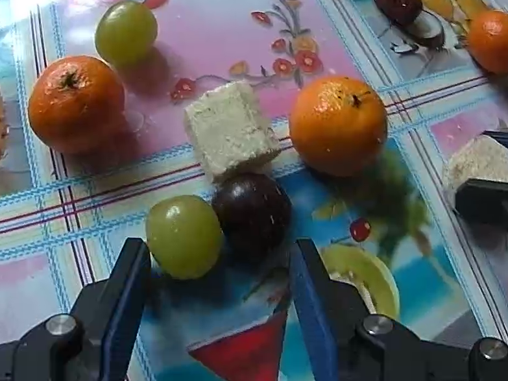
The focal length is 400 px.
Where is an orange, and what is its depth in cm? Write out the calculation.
Location: (337, 118)
Opposite edges: (338, 76), (338, 175)
Apparent size = 175 - 76 = 99 px
Real size: about 3.4 cm
Distance from the camera = focal length * real size / apparent size = 400 * 3.4 / 99 = 13.7 cm
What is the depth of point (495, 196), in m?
0.124
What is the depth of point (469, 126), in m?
0.170
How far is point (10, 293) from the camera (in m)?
0.115
